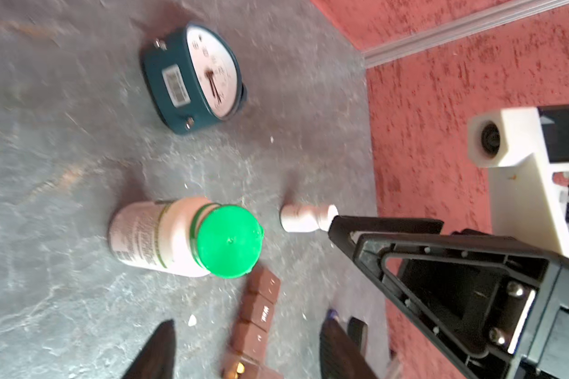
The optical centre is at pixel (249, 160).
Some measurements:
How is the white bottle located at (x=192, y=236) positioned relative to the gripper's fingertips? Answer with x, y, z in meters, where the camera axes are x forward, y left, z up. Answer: (0.093, 0.033, 0.008)
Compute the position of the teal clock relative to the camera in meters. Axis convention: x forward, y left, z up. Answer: (0.254, 0.048, 0.076)
